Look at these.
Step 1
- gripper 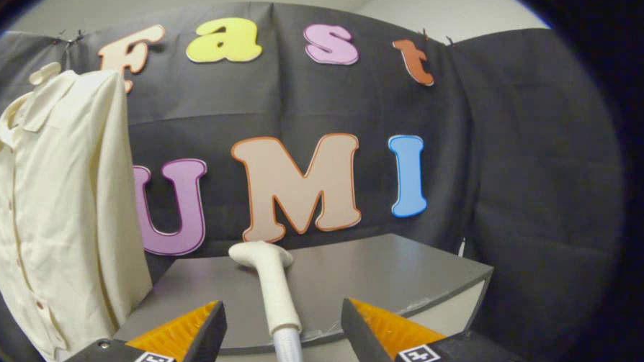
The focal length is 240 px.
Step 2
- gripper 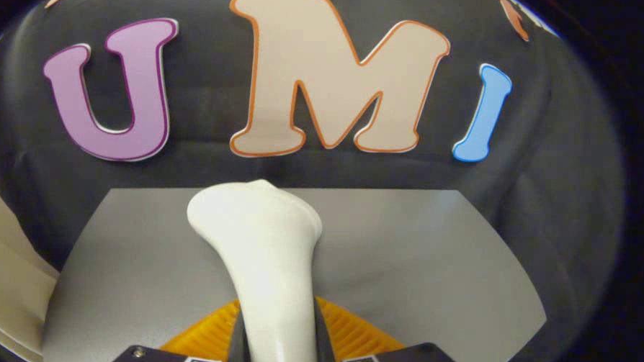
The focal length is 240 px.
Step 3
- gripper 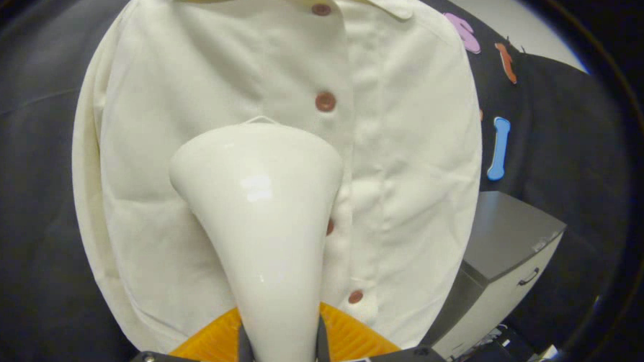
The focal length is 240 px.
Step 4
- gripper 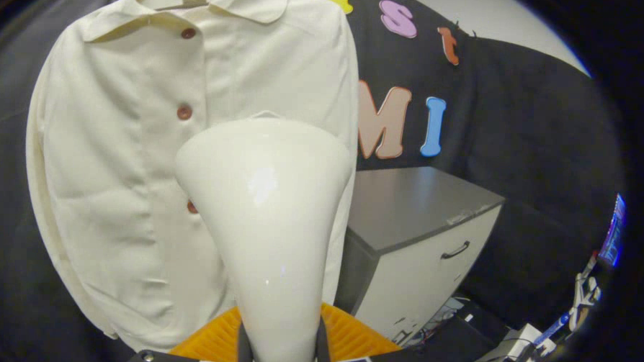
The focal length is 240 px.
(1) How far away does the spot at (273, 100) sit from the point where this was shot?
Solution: around 0.219 m
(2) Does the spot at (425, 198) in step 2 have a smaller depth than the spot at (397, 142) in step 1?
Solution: yes
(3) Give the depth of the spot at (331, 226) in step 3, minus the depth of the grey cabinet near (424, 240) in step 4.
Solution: -0.162 m
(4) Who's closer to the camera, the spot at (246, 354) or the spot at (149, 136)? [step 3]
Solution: the spot at (246, 354)
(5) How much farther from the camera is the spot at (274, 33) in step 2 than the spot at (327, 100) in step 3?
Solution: 0.089 m
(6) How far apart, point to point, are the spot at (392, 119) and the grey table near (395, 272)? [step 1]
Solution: around 0.575 m
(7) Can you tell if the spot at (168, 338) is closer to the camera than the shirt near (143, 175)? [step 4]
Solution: no
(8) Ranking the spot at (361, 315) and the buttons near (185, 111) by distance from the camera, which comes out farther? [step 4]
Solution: the spot at (361, 315)
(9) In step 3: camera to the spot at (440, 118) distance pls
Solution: around 0.188 m
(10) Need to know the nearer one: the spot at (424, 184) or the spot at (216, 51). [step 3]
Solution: the spot at (216, 51)
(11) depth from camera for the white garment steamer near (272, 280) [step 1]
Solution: around 0.256 m
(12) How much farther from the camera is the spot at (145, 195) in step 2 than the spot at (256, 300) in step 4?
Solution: 0.126 m
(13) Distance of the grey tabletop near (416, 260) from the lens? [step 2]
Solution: around 0.206 m
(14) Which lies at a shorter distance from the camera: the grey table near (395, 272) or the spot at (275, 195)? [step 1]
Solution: the grey table near (395, 272)
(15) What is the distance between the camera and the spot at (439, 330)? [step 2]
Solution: around 0.136 m
